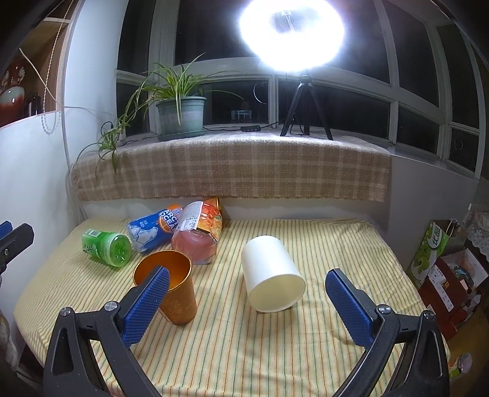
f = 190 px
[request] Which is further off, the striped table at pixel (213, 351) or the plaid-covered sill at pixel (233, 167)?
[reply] The plaid-covered sill.
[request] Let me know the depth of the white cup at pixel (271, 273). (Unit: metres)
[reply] 0.215 m.
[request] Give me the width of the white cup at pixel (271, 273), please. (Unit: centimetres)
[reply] 6.9 cm.
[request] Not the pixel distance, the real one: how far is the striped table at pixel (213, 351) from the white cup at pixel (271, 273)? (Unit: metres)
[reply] 0.128 m.
